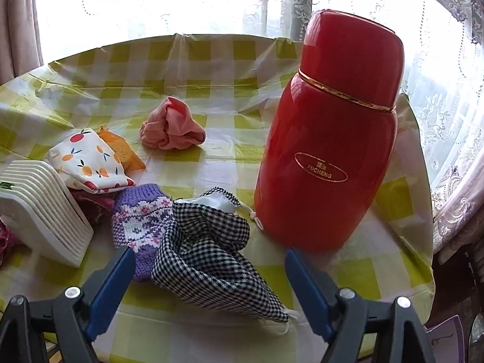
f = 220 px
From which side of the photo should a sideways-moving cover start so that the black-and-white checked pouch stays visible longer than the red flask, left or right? right
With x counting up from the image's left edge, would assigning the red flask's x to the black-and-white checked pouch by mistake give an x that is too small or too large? too large
